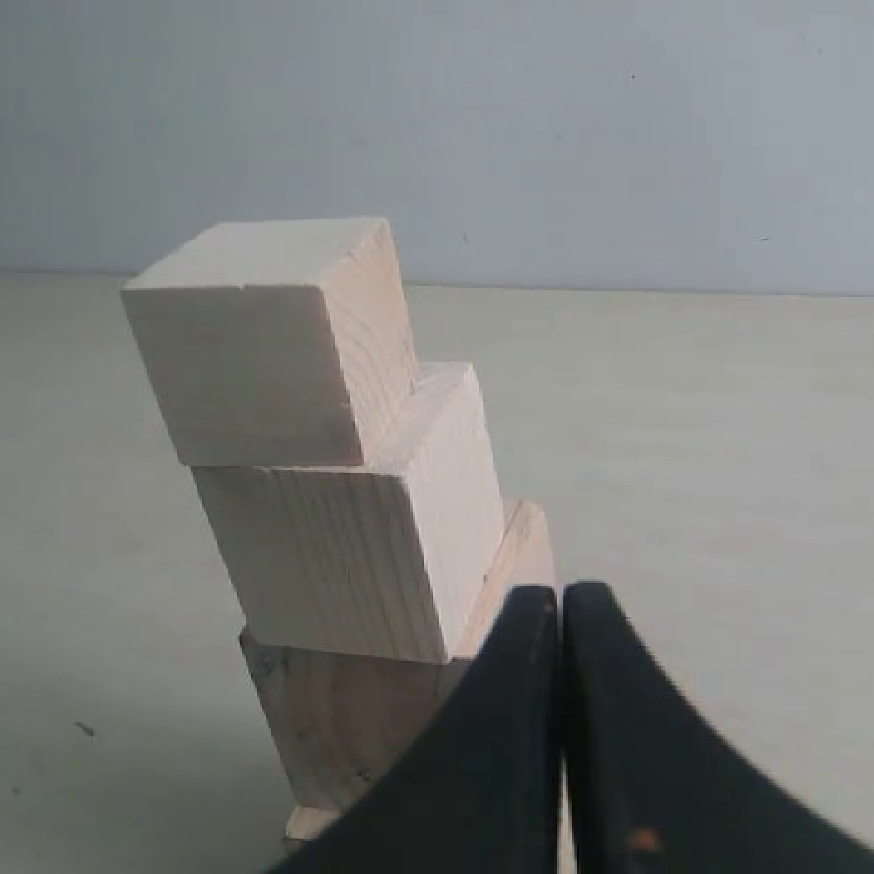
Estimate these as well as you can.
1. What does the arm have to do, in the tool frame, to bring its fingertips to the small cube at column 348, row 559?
You'd move 0.041 meters left, 0.022 meters down and 0.062 meters forward.
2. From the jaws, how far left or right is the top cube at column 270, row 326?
Roughly 0.051 meters left.
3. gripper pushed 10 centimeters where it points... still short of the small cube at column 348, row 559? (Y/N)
N
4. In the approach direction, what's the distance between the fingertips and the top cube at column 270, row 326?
0.057 meters ahead.
